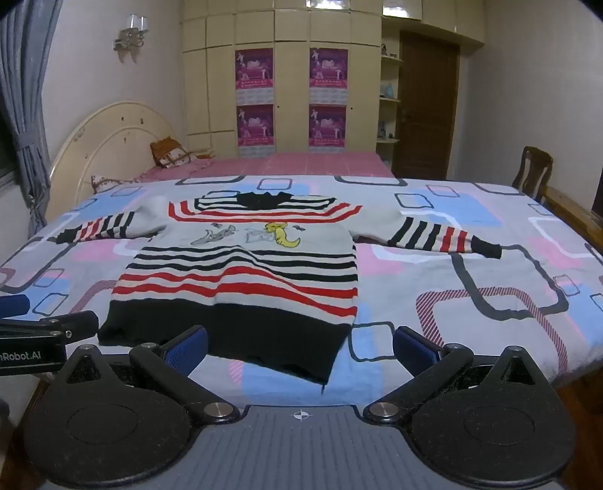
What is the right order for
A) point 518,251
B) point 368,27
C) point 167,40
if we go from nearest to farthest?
point 518,251 → point 167,40 → point 368,27

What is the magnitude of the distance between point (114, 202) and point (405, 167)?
3502 millimetres

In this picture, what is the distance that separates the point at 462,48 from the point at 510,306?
3.940 meters

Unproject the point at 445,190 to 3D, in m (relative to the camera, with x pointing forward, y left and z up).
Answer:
(0.890, -0.507, 0.245)

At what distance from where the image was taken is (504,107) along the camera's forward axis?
213.9 centimetres

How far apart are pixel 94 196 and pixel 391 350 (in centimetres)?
113.8

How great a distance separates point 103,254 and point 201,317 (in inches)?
13.92

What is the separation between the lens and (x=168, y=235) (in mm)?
585

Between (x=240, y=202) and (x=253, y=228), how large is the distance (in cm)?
17.6

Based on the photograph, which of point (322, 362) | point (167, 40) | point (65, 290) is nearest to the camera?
point (322, 362)

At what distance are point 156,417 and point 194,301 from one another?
38.3 centimetres

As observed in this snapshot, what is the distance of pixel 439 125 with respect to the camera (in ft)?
10.298

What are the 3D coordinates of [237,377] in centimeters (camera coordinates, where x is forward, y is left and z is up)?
(30.4, 7.6, -13.8)

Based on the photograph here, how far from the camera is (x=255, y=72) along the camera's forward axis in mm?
2436

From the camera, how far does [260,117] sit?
8.927 feet

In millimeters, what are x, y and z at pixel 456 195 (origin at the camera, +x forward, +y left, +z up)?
(858, -536, 225)

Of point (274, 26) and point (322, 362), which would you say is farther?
point (274, 26)

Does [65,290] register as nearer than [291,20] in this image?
Yes

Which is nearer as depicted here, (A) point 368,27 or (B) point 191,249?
(B) point 191,249

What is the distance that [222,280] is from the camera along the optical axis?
42.9cm

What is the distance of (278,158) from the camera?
2256mm

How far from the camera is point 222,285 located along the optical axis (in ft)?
1.378

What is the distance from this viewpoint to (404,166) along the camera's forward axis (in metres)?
3.461
